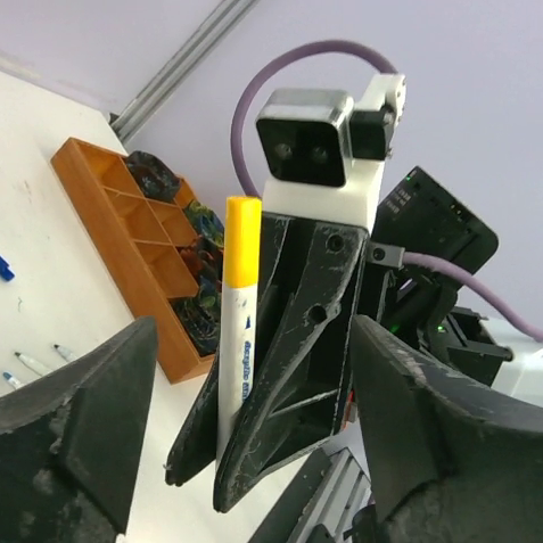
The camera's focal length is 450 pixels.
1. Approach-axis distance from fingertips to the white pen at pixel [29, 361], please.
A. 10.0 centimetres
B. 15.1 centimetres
A.
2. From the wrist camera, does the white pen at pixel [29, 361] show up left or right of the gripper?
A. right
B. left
B.
